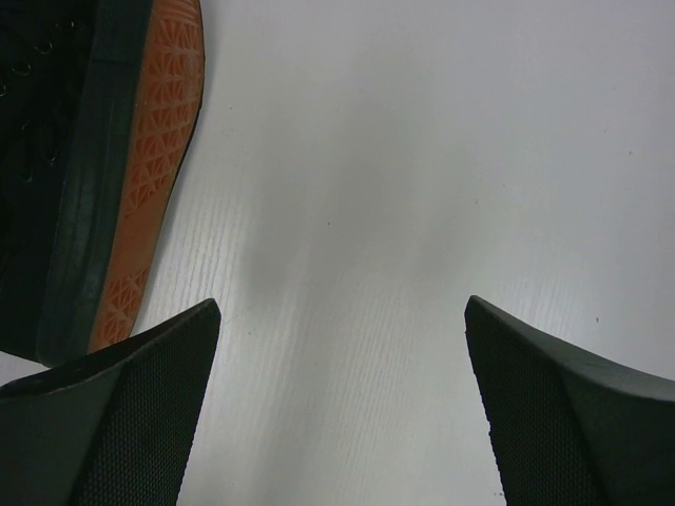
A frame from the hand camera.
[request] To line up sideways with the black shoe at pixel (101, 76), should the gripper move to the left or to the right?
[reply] Left.
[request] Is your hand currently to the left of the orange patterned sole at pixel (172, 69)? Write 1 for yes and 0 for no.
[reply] 0
